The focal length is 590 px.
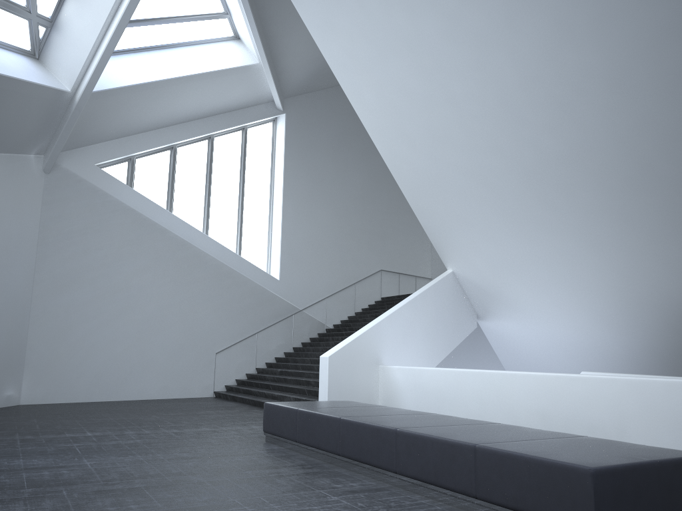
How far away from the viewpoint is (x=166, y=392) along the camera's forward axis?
1632 centimetres

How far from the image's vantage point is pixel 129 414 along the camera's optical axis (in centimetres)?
1205

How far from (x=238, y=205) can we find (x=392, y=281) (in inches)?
297

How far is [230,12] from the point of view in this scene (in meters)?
16.2

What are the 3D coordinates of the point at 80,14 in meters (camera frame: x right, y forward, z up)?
(-5.41, 12.27, 5.02)

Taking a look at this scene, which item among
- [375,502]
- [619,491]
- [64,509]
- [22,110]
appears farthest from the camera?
[22,110]

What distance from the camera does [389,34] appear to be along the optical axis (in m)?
10.6

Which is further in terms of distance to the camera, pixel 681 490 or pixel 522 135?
pixel 522 135

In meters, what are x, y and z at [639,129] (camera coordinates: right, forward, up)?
(4.19, 8.30, 1.77)

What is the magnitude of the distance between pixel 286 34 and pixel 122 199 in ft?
21.9

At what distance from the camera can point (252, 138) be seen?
20182mm

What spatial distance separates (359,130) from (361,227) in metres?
3.91

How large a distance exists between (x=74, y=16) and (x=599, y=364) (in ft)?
47.3

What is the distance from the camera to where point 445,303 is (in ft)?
52.8

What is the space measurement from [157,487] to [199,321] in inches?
466

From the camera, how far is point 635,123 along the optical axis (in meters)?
8.27

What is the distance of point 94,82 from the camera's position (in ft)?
42.5

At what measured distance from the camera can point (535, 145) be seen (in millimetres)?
10107

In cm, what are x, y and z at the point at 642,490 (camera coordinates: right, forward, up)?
(217, 425, -169)

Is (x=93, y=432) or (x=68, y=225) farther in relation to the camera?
(x=68, y=225)

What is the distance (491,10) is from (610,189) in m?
3.48

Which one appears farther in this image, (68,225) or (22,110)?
(68,225)

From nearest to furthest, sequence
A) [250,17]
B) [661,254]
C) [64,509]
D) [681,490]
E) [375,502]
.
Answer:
[681,490], [64,509], [375,502], [661,254], [250,17]
